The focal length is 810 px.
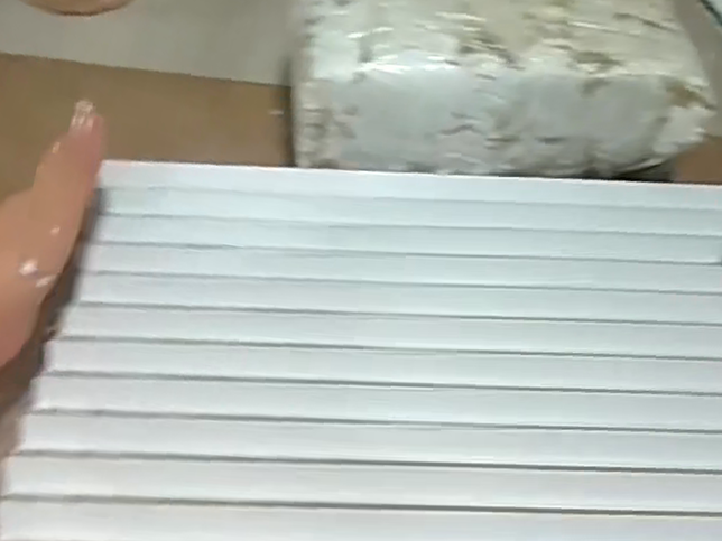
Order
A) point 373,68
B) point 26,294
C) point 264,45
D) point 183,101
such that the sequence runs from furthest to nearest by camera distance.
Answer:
1. point 264,45
2. point 183,101
3. point 373,68
4. point 26,294

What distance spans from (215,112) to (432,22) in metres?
0.168

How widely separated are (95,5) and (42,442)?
0.397 meters

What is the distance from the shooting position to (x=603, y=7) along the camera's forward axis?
1.576 ft

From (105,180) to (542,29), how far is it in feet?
0.865

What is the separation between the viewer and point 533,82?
1.485ft

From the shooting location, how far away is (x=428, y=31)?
1.483 ft

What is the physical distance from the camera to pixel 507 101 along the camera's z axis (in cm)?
45.8

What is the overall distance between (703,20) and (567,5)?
25.6 centimetres

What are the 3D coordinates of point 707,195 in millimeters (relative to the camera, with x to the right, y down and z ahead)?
(225, -49, 522)

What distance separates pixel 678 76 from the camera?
46.2 centimetres

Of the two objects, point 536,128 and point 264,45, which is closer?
point 536,128

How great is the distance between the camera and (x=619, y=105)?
0.474m

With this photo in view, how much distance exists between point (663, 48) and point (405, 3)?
15.2 cm

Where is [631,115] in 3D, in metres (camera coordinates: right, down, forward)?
(0.162, -0.093, 0.482)

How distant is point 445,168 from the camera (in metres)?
0.492

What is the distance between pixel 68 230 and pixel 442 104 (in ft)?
0.687

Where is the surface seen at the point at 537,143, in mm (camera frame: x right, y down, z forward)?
(107, -77, 488)

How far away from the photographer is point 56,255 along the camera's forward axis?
35.6 cm

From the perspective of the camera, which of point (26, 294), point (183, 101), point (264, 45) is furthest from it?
point (264, 45)

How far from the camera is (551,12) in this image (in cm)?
47.2

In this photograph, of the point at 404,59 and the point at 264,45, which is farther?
the point at 264,45

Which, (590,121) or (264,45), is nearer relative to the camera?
(590,121)
